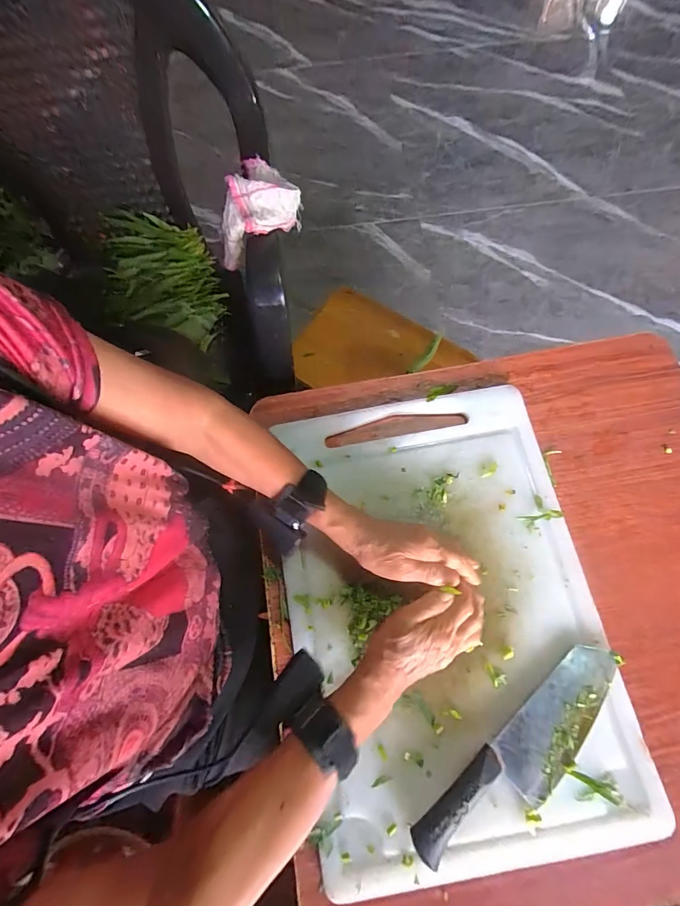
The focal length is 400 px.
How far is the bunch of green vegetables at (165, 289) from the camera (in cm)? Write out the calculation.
Edge pixels: (107, 215), (205, 352)
Actual span ≈ 27.6 cm
Span in the image = √((205 − 107)² + (352 − 215)²) = 168 px
Depth = focal length × actual span / span in the image = 400 × 27.6 / 168 = 65.7 cm
